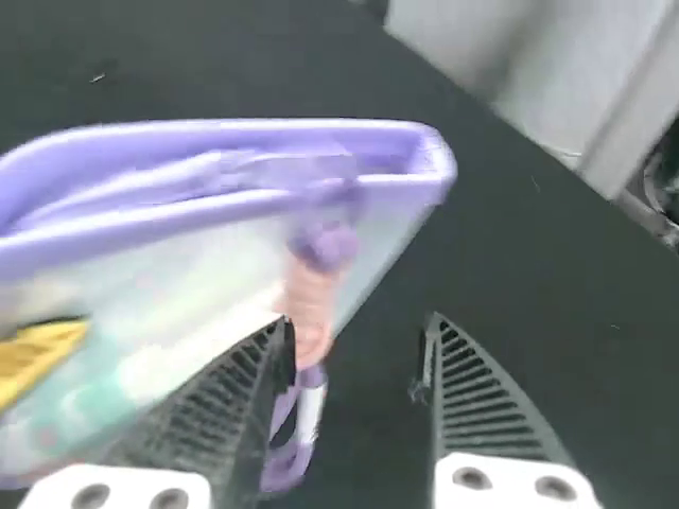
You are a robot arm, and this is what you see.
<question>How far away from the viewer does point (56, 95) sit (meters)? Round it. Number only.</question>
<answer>0.28</answer>
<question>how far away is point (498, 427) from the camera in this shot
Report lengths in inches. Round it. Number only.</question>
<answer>3</answer>
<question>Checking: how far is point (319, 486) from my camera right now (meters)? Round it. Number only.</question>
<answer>0.23</answer>
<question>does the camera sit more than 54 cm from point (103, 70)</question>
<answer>No</answer>
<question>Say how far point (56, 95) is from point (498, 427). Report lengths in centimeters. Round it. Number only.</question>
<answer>30</answer>
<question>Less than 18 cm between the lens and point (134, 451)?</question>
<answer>Yes</answer>
